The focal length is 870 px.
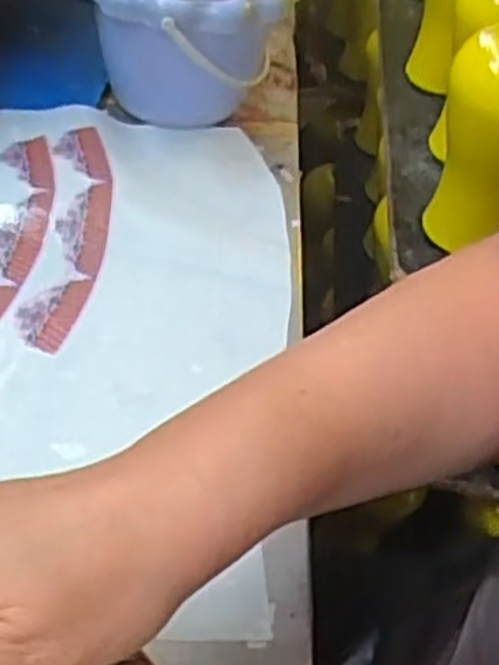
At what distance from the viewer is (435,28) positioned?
0.830 meters

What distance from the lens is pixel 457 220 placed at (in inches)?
27.35

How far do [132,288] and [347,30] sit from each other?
3.446ft

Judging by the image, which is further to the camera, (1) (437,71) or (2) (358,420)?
(1) (437,71)

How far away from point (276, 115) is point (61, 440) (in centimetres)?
36.2

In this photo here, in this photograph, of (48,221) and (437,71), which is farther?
(437,71)

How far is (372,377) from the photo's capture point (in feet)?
1.076

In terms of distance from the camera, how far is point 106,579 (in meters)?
0.250

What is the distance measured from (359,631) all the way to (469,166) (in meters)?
0.360

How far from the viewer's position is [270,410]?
30.9 centimetres

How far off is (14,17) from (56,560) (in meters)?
0.610

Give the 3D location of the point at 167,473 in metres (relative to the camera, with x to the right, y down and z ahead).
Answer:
(-0.026, 0.045, 0.277)

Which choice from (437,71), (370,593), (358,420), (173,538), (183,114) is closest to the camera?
(173,538)

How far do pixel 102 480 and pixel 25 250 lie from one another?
11.88 inches

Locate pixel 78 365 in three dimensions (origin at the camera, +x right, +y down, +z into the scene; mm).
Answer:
(-95, 18, 478)

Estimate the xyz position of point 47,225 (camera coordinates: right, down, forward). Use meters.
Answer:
(-0.133, -0.071, 0.561)

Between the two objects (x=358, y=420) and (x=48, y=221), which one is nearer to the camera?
(x=358, y=420)

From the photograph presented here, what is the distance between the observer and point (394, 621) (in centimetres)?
41.6

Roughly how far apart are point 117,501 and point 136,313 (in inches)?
10.26

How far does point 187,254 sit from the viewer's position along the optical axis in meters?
0.558

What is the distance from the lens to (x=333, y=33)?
142.9 centimetres

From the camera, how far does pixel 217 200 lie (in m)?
0.603

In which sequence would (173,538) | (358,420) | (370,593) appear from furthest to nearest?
(370,593) → (358,420) → (173,538)
